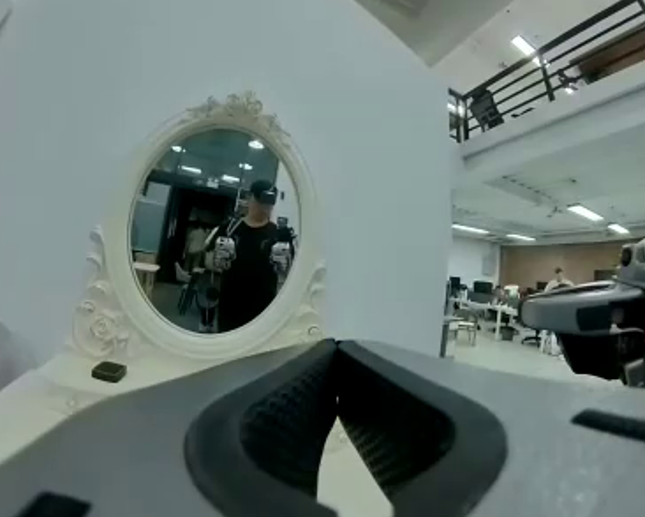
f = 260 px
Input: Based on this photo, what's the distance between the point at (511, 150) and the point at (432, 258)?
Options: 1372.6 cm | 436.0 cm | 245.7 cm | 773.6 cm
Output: 245.7 cm
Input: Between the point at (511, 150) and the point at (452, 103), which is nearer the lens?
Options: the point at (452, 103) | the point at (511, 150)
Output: the point at (511, 150)
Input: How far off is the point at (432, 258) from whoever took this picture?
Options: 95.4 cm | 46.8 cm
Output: 95.4 cm
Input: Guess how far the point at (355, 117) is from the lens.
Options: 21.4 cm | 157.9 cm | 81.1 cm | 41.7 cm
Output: 81.1 cm
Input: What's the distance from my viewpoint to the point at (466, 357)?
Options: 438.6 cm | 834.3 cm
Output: 438.6 cm
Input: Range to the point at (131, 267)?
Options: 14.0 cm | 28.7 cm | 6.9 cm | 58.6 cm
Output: 58.6 cm
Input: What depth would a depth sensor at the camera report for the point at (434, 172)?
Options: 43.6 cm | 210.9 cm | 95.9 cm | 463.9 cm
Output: 95.9 cm
